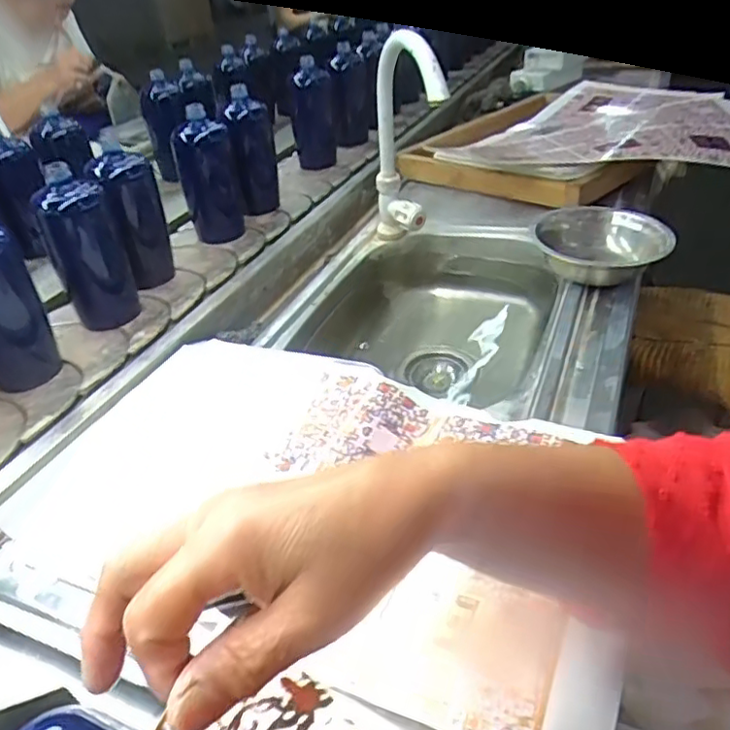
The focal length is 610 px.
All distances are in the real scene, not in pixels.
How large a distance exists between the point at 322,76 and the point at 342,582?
1.105 m

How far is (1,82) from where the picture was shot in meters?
1.591

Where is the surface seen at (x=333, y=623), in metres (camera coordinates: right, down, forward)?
(-0.011, 0.087, 0.205)

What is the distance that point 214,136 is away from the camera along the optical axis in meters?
0.877

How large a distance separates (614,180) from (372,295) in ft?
1.347

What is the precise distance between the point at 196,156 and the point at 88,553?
1.978 feet

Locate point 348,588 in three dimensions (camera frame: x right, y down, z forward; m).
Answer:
(-0.005, 0.076, 0.207)

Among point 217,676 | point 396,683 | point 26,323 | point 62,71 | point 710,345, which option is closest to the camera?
point 217,676

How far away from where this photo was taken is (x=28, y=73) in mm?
1563

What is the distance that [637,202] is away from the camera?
1020 mm

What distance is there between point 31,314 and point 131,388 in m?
0.132

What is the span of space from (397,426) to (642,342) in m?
0.655

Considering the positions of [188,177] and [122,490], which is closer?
[122,490]

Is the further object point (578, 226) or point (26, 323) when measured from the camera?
point (578, 226)

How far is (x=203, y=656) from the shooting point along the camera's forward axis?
20.5 cm

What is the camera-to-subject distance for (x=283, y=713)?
0.225 m

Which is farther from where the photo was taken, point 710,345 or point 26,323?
point 710,345

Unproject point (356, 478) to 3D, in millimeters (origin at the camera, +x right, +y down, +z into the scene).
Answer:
(-3, 41, 223)

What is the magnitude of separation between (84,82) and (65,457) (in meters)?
1.366

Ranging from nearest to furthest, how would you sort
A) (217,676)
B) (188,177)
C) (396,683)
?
(217,676)
(396,683)
(188,177)

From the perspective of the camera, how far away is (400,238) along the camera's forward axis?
94.2 centimetres

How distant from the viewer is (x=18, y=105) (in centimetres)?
161.2

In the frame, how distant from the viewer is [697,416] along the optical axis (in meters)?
1.022
